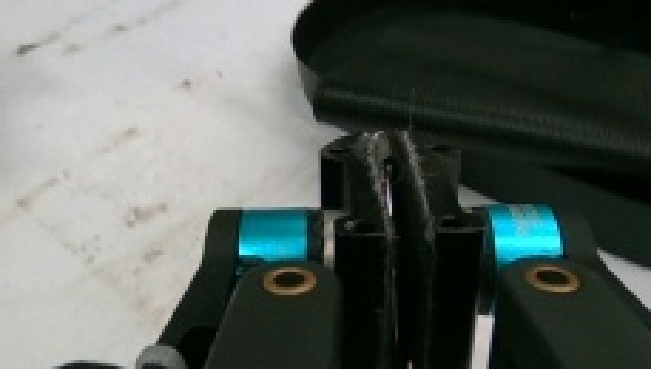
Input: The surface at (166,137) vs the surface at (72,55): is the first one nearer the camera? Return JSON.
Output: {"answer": true}
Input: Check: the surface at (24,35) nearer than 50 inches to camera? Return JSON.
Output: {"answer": true}
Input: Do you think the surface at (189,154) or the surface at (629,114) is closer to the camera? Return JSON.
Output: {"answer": "surface at (629,114)"}
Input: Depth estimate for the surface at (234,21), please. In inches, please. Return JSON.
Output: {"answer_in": 17.4}
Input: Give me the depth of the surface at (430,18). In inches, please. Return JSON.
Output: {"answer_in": 15.3}
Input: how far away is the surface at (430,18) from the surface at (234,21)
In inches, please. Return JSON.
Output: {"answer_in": 5.5}
